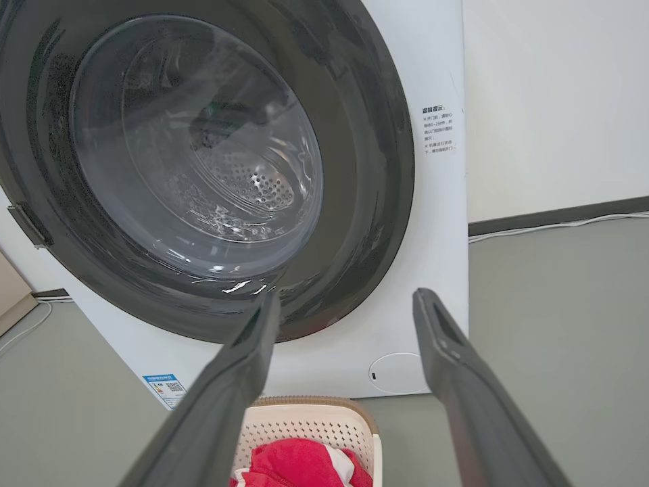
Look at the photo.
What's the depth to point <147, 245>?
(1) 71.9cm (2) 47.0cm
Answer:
(2)
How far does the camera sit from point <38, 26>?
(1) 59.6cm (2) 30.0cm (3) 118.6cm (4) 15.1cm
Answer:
(2)
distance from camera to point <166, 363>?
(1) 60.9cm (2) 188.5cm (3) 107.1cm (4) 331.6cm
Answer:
(1)
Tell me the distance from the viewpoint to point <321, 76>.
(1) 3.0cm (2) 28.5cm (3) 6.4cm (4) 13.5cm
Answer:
(2)
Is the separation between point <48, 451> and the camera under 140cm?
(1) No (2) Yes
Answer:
(2)
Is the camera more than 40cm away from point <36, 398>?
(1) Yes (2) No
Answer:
(1)
